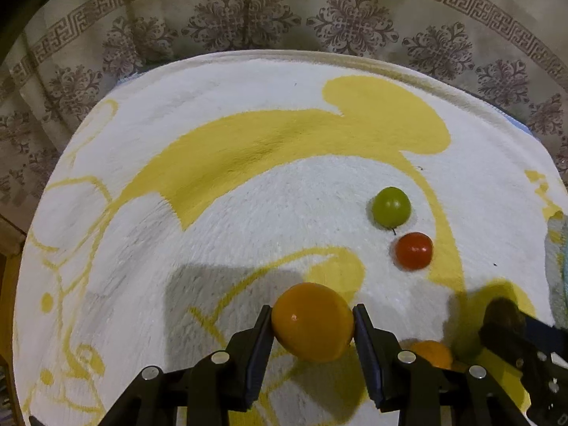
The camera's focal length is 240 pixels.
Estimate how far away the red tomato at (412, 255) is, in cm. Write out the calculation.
Real size ≈ 2.7 cm
Edges: (412, 232), (412, 271)
Apparent size = 271 − 232 = 39 px
Distance from the camera = focal length × real size ÷ apparent size = 240 × 2.7 ÷ 39 = 16.6 cm
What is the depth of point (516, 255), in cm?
18.8
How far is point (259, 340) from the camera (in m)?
0.09
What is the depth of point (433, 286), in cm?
17.0
